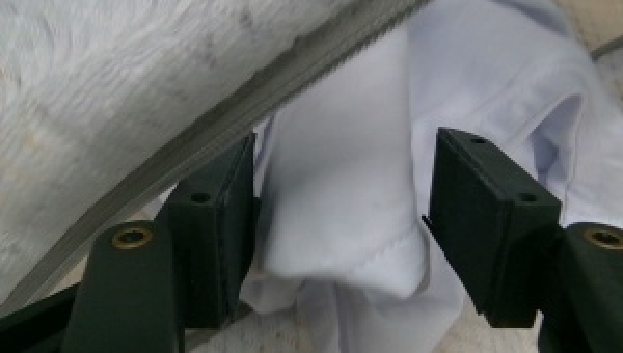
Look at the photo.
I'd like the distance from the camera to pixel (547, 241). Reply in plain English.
From the viewpoint of this photo, pixel (547, 241) is 0.070 m away.
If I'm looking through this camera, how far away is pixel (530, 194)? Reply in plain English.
The camera depth at pixel (530, 194) is 0.071 m.
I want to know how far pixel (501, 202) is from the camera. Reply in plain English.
Pixel (501, 202) appears at a camera distance of 0.070 m.
